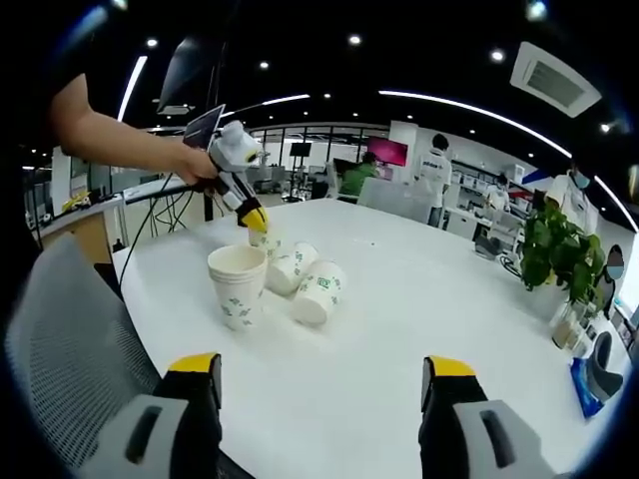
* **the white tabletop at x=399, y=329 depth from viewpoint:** 1.0 feet
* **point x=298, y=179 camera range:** 16.7 feet
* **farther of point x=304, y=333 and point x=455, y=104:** point x=455, y=104
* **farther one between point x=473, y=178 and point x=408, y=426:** point x=473, y=178
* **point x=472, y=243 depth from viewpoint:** 2.9 feet
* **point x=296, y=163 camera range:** 16.4 feet
